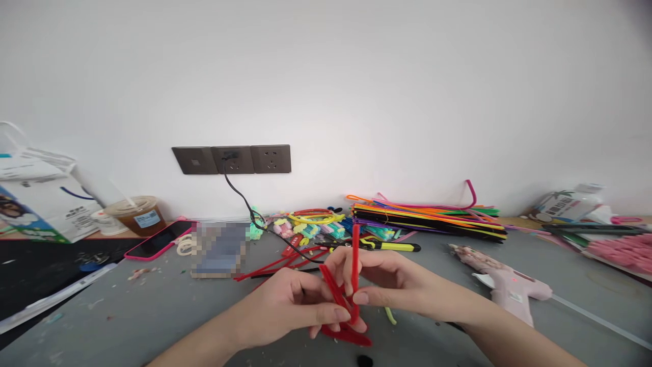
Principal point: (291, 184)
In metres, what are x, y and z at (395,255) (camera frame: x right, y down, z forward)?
(0.114, 0.103, 0.174)

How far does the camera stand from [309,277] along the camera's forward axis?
0.578ft

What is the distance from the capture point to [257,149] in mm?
336

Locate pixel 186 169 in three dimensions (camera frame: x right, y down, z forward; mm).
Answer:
(-244, -46, 369)

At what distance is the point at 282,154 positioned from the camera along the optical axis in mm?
343

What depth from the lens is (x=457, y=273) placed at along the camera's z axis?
0.879 feet

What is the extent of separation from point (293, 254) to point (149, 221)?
381 millimetres

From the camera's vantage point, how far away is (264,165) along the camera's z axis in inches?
14.17

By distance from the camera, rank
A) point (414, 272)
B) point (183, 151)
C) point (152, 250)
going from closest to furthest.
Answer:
point (414, 272) < point (183, 151) < point (152, 250)

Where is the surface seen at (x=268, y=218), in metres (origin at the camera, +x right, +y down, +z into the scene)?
(-0.062, 0.123, 0.425)

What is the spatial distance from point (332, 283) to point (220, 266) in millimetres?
229

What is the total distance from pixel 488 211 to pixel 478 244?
4.61 inches

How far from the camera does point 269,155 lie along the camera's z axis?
34.4 cm

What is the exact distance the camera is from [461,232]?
33.8 centimetres

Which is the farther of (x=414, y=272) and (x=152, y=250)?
(x=152, y=250)

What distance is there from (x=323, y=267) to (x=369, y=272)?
0.245 ft

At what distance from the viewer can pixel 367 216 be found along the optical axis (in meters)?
0.325

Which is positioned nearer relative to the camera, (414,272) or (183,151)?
(414,272)

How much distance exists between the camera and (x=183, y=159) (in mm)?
353

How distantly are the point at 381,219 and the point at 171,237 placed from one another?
56.7cm

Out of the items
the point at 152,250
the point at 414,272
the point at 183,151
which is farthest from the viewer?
the point at 152,250

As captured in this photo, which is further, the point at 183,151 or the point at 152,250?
the point at 152,250

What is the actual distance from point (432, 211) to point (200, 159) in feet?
1.867
